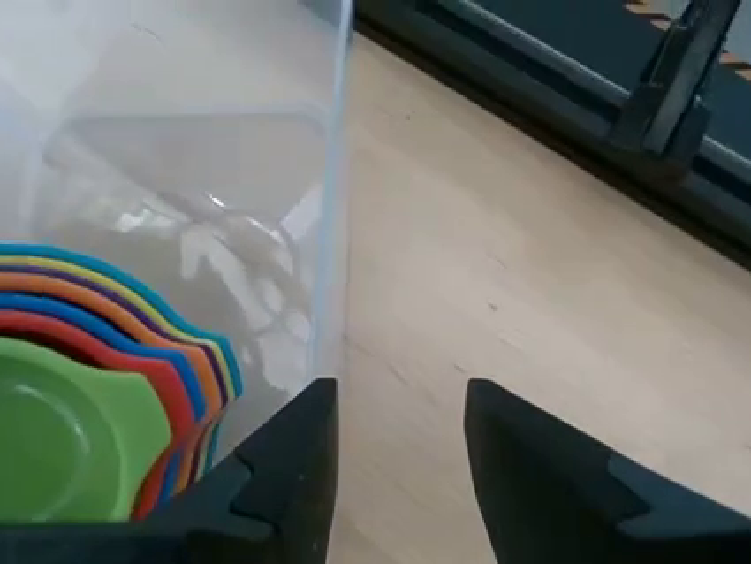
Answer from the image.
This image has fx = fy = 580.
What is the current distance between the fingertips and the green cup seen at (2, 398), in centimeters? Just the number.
7.6
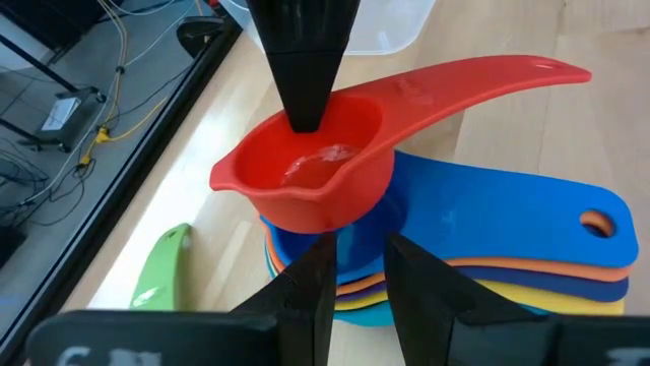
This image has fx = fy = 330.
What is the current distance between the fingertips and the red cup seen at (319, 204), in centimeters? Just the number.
2.0
